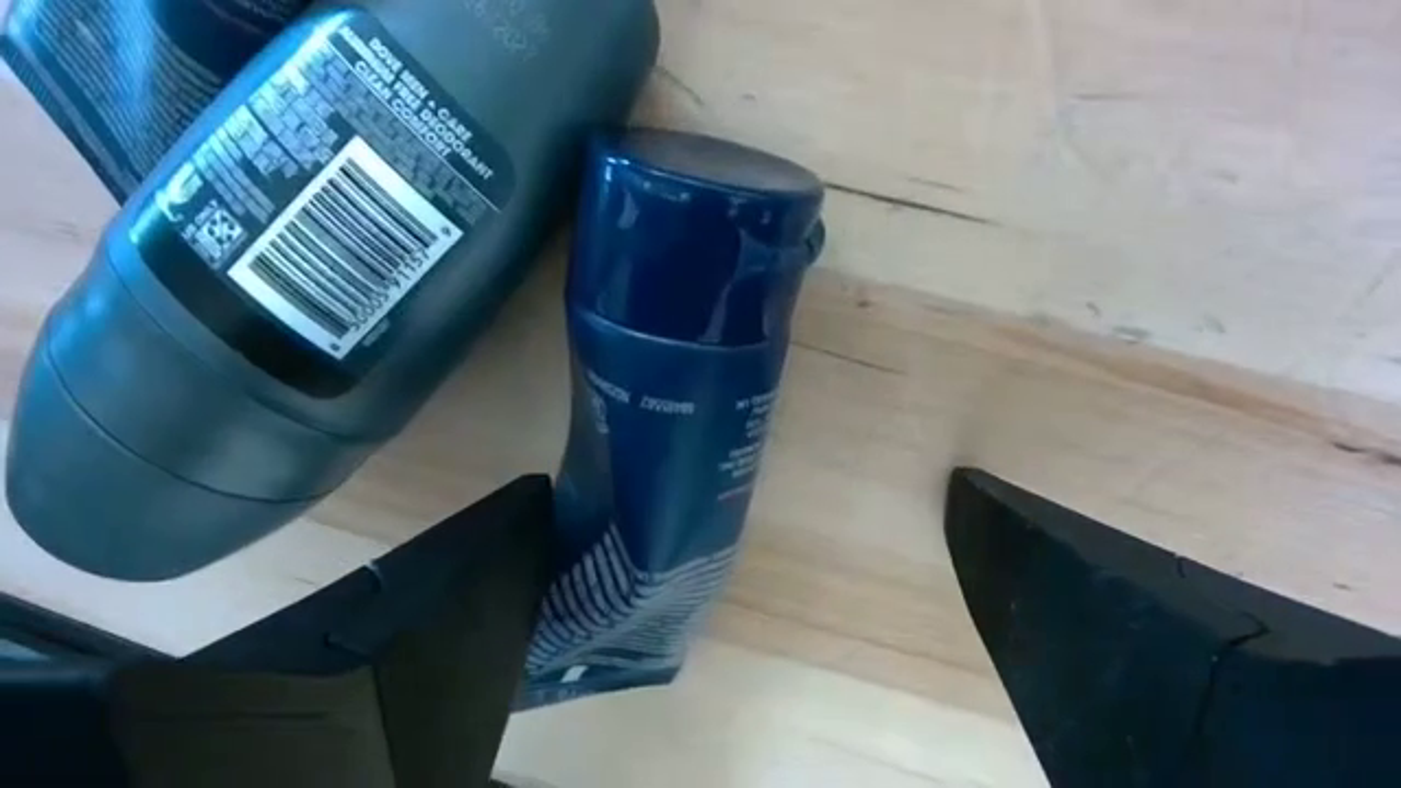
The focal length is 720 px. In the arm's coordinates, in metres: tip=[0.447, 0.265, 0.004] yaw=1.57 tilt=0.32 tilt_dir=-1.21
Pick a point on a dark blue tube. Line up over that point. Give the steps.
Dark blue tube: pixel (666, 416)
Going straight down, the gripper lands at: (777, 481)
Gap right in the image ≈ -0.008 m
Gap up in the image ≈ 0.026 m
Image right, in the arm's axes = (cos(yaw), sin(yaw)) = (cos(1.57), sin(1.57)) = (0.001, 1.000)
Image up, in the arm's axes = (-sin(yaw), cos(yaw)) = (-1.000, 0.001)
Move = gap right × image right + gap up × image up = -0.008 × (0.001, 1.000) + 0.026 × (-1.000, 0.001) = (-0.026, -0.008) m
New position = tip + move = (0.447, 0.265) + (-0.026, -0.008) = (0.421, 0.257) m
Length of the move = √((-0.026)² + (-0.008)²) = 0.027 m
Lined up already (within 0.02 m)? 0.027 ≥ 0.02, so no
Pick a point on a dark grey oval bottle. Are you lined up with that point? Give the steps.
Dark grey oval bottle: pixel (307, 261)
Going straight down, the gripper lands at: (777, 481)
Gap right in the image ≈ -0.050 m
Gap up in the image ≈ 0.042 m
Image right, in the arm's axes = (cos(yaw), sin(yaw)) = (cos(1.57), sin(1.57)) = (0.001, 1.000)
Image up, in the arm's axes = (-sin(yaw), cos(yaw)) = (-1.000, 0.001)
Move = gap right × image right + gap up × image up = -0.050 × (0.001, 1.000) + 0.042 × (-1.000, 0.001) = (-0.042, -0.050) m
New position = tip + move = (0.447, 0.265) + (-0.042, -0.050) = (0.405, 0.215) m
Length of the move = √((-0.042)² + (-0.050)²) = 0.065 m
Lined up (within 0.02 m)? 0.065 ≥ 0.02, so no
